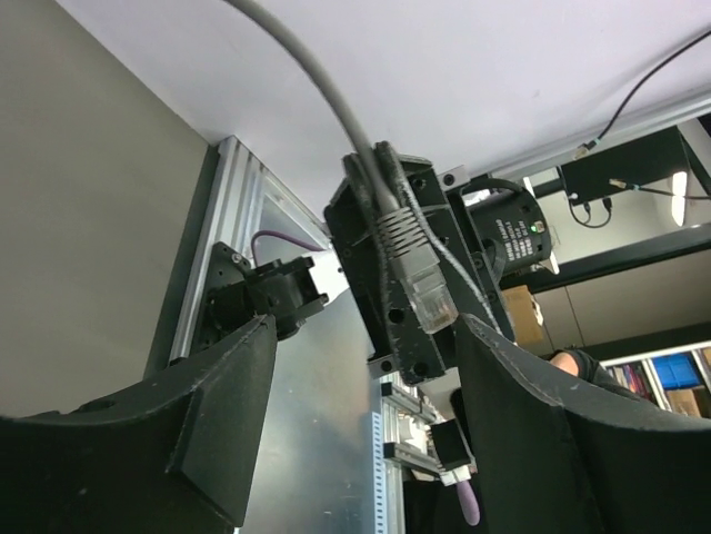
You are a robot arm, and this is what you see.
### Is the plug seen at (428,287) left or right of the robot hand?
right

